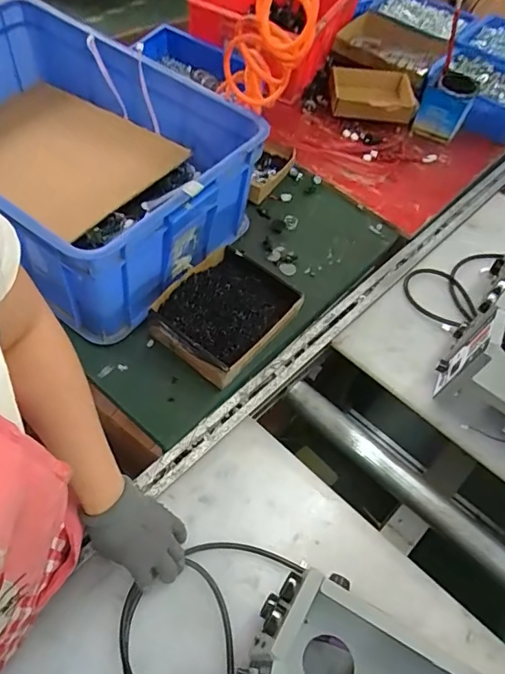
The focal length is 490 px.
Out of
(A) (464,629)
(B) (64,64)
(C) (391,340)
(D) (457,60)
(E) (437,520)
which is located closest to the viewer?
(A) (464,629)

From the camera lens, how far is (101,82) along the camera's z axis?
0.94 meters

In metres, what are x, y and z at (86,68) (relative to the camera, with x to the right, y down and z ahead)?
(-0.310, -0.488, 0.937)

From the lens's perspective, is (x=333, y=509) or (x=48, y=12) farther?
(x=48, y=12)

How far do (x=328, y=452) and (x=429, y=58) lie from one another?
3.102 feet

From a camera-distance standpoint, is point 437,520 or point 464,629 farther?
point 437,520

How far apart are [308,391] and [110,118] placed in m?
0.64

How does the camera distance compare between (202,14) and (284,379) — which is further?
(202,14)

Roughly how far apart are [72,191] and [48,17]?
0.976 ft

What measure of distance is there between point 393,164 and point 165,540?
91.3 centimetres

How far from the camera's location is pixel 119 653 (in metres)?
0.53

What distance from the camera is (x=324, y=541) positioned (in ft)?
2.09

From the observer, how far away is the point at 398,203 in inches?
41.09

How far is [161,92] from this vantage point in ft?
2.94

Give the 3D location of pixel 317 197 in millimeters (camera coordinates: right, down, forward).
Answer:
(126, -274, 1039)

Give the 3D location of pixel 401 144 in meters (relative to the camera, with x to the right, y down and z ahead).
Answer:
(0.318, -0.410, 1.154)

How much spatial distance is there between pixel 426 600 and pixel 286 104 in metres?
1.04

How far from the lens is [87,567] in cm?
57.7

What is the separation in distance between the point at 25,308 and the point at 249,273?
46.3 cm

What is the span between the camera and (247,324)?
761mm

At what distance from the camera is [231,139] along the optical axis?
855mm

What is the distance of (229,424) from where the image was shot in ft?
2.36

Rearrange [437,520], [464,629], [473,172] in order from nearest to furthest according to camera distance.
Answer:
[464,629] < [437,520] < [473,172]
